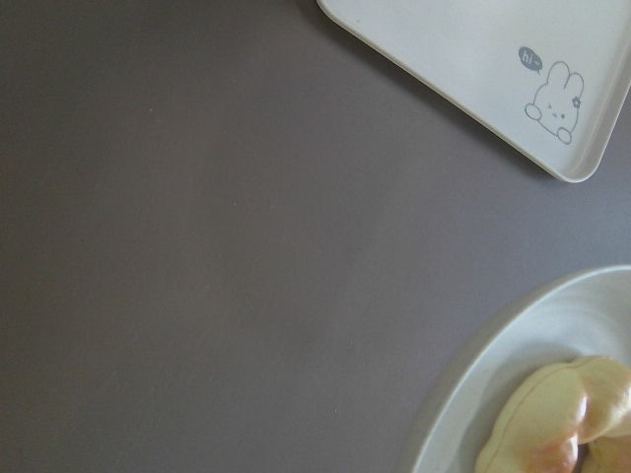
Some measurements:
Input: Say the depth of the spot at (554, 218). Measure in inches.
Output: 16.6
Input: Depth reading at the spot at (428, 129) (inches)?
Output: 14.5
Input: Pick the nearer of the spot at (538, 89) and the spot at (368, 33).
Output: spot at (368, 33)
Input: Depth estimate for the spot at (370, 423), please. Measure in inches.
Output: 14.6
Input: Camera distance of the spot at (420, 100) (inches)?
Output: 14.4
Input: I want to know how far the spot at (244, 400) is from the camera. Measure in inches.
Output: 13.1
